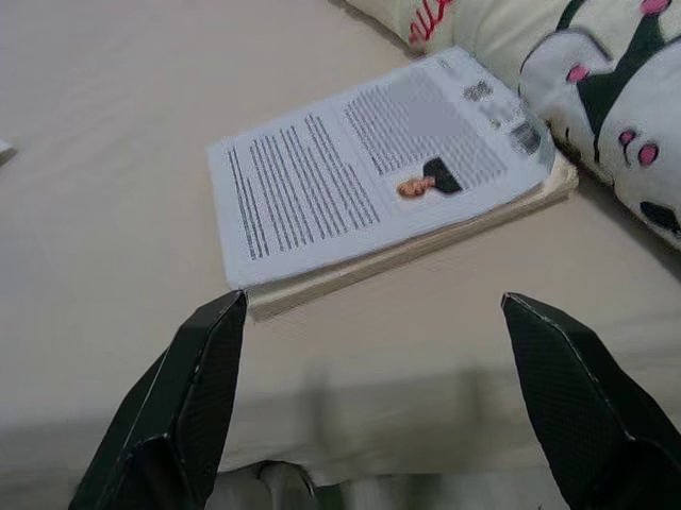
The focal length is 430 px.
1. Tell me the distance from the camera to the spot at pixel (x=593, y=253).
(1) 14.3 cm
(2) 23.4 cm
2
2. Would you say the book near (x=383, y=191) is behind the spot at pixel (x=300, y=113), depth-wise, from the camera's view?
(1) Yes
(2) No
2
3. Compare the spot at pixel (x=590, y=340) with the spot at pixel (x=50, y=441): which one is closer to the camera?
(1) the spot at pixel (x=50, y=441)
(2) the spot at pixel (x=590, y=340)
2
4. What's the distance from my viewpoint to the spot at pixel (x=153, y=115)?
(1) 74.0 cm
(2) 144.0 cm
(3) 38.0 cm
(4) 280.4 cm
3
